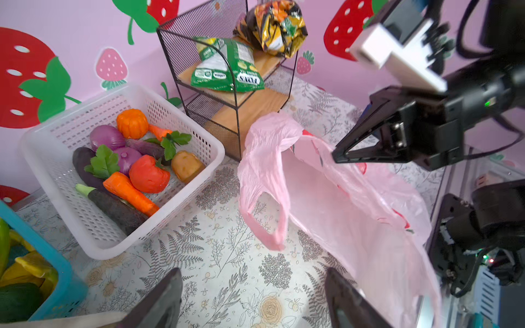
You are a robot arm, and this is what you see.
Prompt: Robot self-check: advance 5 inches in gripper direction; still short of the orange carrot @ x=117, y=183? Reply YES or NO.
Response: YES

Prompt: Sideways move to line up with the orange carrot @ x=117, y=183, please.
Response: left by 10.5 inches

